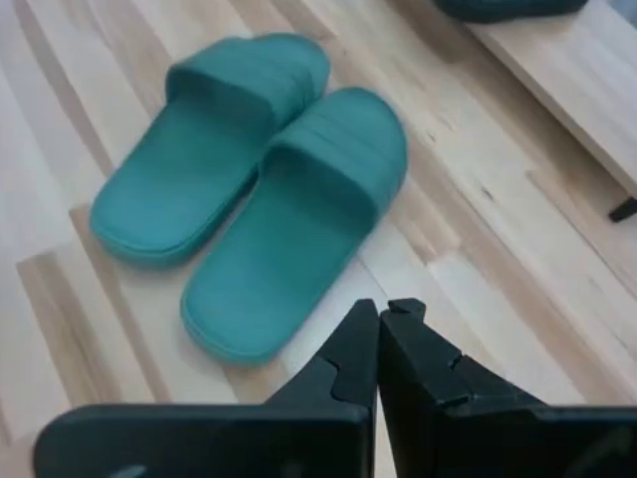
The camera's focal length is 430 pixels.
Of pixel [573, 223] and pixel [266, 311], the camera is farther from pixel [573, 223].
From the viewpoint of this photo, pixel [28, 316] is 291 mm away.
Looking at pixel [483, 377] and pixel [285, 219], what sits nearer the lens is pixel [483, 377].
